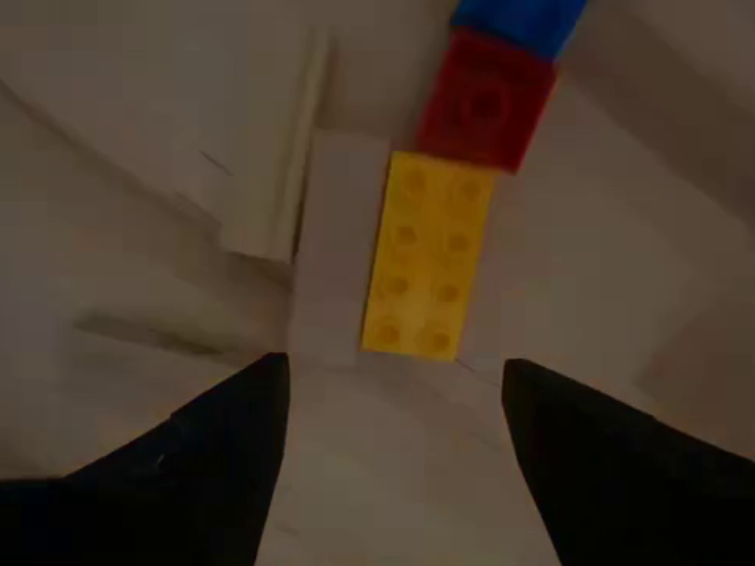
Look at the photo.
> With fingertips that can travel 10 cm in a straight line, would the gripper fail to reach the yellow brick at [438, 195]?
No.
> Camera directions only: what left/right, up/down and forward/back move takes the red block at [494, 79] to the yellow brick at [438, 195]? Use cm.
Left: 1.4 cm / down: 3.1 cm / forward: 1.1 cm.
